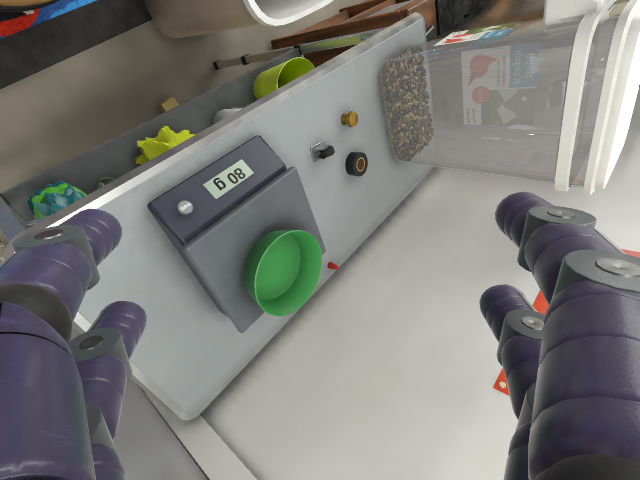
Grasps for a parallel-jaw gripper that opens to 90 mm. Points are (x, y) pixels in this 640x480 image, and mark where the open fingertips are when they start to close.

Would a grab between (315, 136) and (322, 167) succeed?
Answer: Yes

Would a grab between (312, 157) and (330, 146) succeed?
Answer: Yes

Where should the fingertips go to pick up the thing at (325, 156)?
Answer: [[318, 140], [323, 161]]

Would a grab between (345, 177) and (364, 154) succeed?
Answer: Yes

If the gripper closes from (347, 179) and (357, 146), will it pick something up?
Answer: Yes

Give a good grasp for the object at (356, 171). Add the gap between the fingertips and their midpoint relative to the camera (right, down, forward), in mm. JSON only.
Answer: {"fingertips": [[352, 180], [356, 146]], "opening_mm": 74, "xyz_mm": [75, -167, 760]}

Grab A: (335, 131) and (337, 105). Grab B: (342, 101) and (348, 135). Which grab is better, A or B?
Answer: B

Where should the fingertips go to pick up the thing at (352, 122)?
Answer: [[345, 131], [346, 106]]

